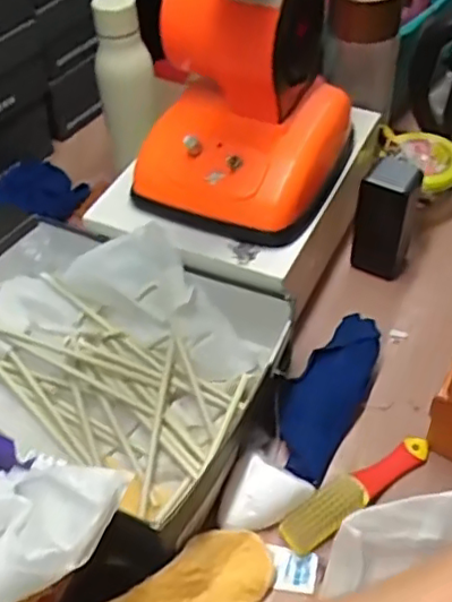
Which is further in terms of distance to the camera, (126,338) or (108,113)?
(108,113)

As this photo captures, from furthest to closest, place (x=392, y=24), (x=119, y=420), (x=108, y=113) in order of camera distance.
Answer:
(x=108, y=113), (x=392, y=24), (x=119, y=420)

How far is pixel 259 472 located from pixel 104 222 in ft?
0.965

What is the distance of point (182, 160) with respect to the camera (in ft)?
2.216

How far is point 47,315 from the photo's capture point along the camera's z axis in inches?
27.56

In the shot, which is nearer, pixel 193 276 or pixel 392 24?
pixel 193 276

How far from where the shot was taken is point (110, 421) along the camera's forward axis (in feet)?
2.135

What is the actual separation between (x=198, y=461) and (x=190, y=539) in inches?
3.11

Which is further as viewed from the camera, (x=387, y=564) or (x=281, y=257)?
(x=281, y=257)

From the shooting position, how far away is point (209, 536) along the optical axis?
57.2 cm

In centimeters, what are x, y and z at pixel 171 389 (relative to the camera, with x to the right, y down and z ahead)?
(-5.2, 8.6, 66.7)

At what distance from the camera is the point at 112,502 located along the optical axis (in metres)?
0.439

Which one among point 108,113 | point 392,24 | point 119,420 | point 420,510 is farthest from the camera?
point 108,113

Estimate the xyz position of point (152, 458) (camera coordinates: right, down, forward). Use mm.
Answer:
(-66, 143, 626)

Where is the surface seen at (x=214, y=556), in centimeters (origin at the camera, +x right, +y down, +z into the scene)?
(-0.9, 21.0, 56.7)

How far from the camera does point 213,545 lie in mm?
570

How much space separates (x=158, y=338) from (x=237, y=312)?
84mm

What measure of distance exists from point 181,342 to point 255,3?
0.309 m

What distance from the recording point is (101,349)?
68.6cm

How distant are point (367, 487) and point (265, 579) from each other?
118 mm

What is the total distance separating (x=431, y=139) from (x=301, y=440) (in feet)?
1.414

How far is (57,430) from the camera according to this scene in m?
0.642

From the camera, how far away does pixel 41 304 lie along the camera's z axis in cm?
70.1
